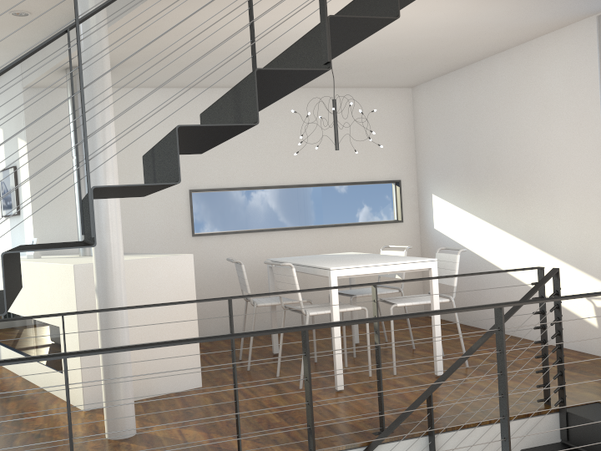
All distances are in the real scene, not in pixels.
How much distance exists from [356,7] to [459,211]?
12.9 feet

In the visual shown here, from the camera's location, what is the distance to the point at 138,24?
14.2ft

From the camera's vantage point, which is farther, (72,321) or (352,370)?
(352,370)

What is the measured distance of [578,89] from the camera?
4.85 m

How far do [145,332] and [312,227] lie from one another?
260 centimetres

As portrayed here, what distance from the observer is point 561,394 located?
3628 millimetres

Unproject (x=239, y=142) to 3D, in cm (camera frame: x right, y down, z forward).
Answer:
(-54, -73, 659)

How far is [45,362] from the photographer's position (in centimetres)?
489

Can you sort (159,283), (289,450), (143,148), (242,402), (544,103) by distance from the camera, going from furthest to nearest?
(143,148), (544,103), (159,283), (242,402), (289,450)

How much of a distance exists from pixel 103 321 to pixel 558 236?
3.17 metres

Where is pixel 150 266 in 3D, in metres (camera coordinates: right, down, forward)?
(-0.91, 0.25, 4.52)

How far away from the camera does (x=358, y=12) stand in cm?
270

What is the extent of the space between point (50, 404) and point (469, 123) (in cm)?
388

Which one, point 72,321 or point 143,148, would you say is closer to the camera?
point 72,321

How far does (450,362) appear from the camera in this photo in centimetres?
490

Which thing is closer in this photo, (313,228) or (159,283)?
(159,283)

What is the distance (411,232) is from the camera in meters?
7.10

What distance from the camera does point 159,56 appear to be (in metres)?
5.18

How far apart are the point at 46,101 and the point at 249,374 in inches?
113

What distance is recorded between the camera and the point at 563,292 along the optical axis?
16.8 feet

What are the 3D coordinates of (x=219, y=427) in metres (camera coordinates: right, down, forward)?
(-0.41, 1.02, 3.75)

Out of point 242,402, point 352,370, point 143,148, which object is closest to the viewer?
point 242,402

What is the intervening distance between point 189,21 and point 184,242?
2529 mm
